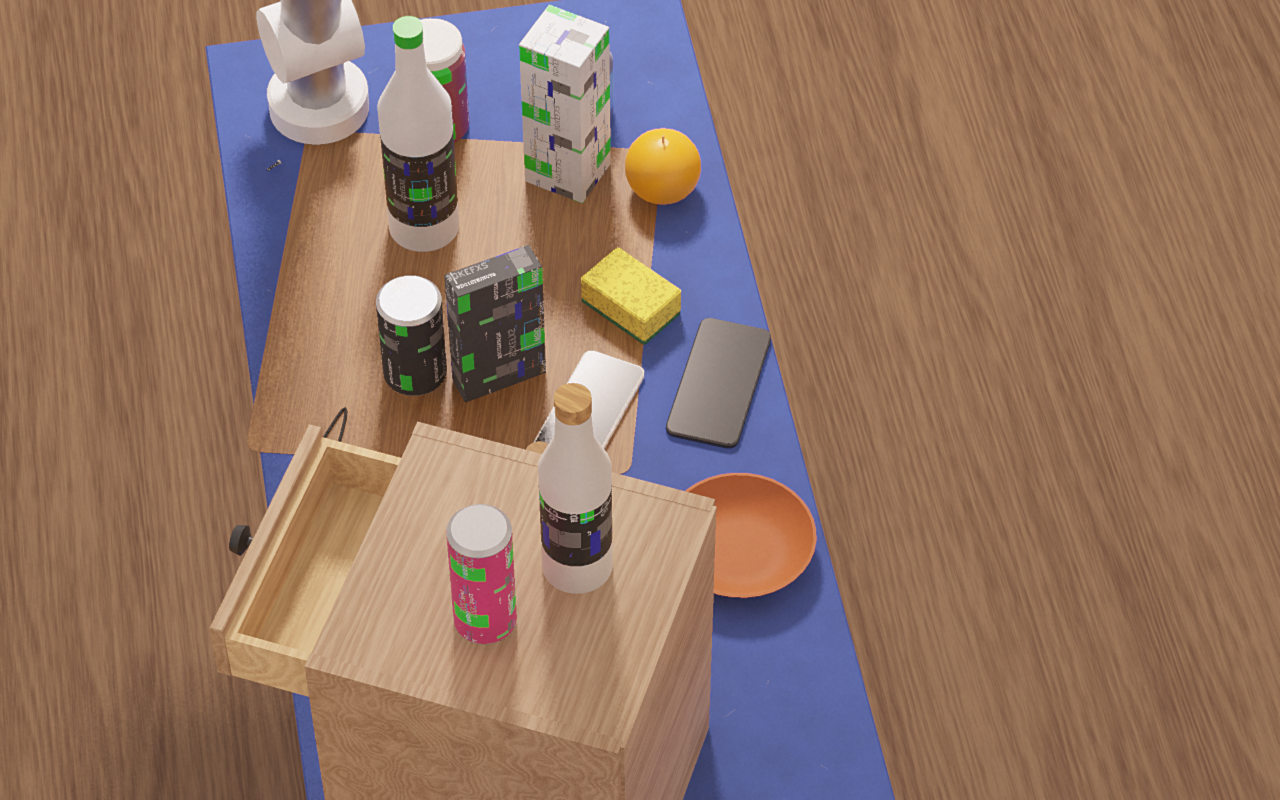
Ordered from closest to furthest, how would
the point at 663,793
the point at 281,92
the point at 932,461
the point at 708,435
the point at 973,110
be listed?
the point at 663,793 < the point at 708,435 < the point at 281,92 < the point at 932,461 < the point at 973,110

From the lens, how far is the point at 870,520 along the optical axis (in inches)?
159.57

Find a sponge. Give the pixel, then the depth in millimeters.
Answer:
(631, 296), 3237 millimeters

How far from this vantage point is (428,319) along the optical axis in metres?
3.12

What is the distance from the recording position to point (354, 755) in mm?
2670

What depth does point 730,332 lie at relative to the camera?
3.25m

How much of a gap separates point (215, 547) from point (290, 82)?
2.787 ft

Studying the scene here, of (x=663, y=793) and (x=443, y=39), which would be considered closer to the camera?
(x=663, y=793)

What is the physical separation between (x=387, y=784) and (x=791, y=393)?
1586 mm

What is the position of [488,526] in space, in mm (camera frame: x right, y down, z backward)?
(-122, 102, -2502)

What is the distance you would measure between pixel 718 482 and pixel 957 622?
0.93m

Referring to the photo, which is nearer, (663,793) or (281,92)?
(663,793)

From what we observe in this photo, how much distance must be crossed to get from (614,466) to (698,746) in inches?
13.85

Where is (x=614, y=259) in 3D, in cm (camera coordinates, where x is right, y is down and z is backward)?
(-2.7, -14.8, -326.8)

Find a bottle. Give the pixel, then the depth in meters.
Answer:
(575, 497), 2.515 meters

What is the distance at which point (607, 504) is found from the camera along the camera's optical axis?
2550 mm

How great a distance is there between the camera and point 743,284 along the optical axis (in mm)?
3300

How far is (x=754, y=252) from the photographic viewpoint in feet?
14.22

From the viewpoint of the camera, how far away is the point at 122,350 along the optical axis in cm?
422.7
